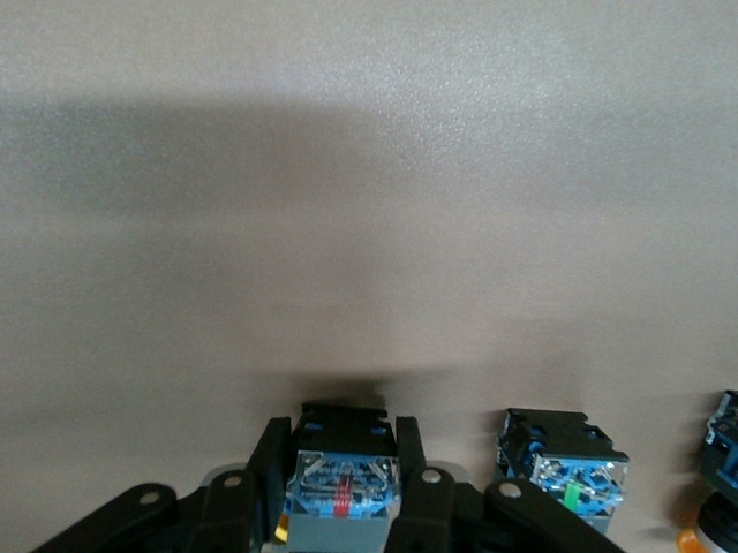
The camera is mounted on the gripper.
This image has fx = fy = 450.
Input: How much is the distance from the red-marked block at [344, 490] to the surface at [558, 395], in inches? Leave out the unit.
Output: 3.4
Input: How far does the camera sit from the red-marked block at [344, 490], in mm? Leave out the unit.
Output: 143
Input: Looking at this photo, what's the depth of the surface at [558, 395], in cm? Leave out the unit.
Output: 16.9
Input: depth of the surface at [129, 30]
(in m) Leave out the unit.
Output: 0.118
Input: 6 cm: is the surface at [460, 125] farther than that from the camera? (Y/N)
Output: Y
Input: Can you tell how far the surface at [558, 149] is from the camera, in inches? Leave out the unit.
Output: 5.4
